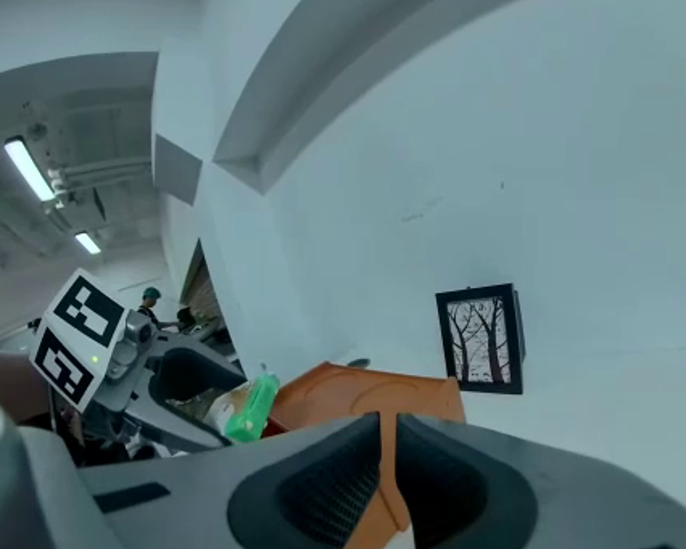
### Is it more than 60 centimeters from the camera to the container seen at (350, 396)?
no

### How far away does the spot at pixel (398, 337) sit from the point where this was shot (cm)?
Looks like 58.3 centimeters.

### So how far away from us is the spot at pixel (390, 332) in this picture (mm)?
I'd say 603 millimeters.

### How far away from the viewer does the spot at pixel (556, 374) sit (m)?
About 0.281 meters.

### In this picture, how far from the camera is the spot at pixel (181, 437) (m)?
I'd say 0.176 meters.

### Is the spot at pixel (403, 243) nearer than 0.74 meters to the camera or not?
yes

